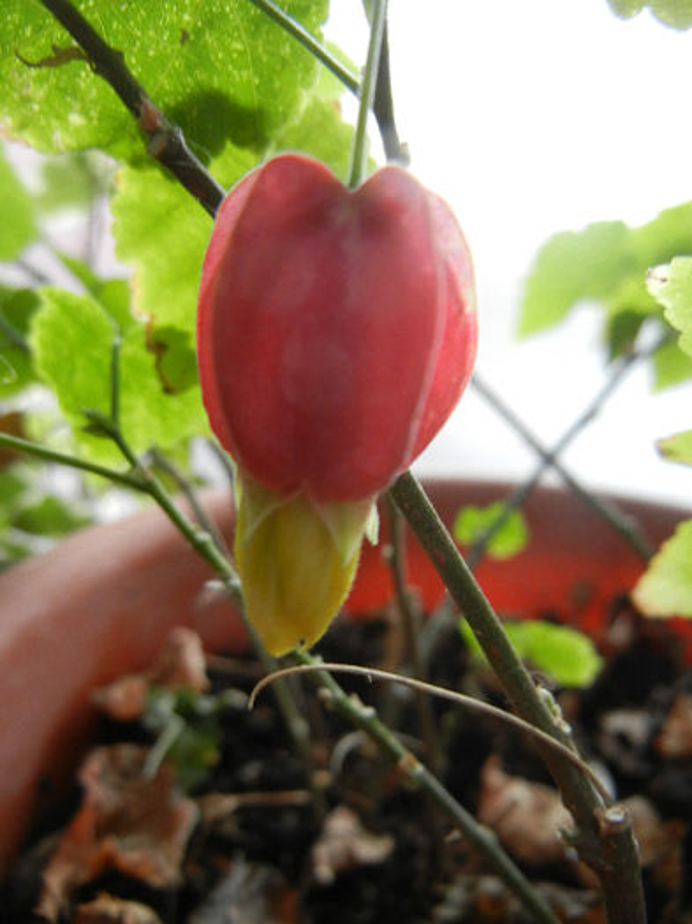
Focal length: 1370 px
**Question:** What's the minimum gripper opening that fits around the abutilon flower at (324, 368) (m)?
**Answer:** 0.022m

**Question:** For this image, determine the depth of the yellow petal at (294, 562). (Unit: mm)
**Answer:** 121mm

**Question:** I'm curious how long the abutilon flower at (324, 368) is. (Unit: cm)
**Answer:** 3.9cm

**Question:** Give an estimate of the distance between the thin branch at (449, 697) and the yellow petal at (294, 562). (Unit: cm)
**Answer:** 2.3cm

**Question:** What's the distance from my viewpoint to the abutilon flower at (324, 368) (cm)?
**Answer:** 11.2cm

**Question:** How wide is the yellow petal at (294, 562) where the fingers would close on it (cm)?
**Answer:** 1.0cm

